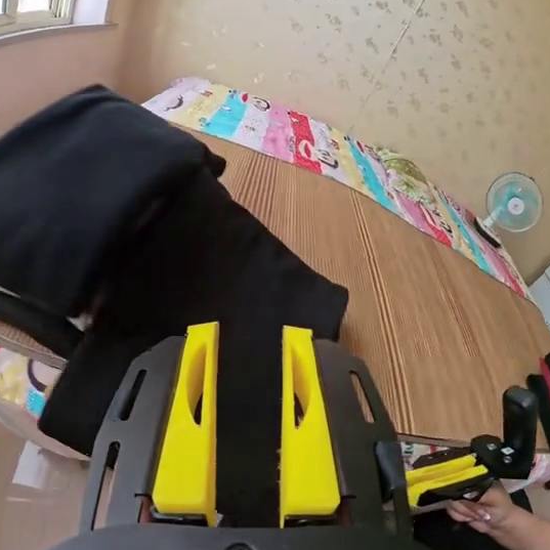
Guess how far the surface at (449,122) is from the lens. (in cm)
Approx. 160.7 cm
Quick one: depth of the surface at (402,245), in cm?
Approx. 97.8 cm
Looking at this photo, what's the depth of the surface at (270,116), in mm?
Approx. 1407 mm
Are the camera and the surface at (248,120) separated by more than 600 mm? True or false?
True
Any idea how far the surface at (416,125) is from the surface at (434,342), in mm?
Approx. 1580 mm
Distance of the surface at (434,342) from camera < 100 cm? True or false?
True
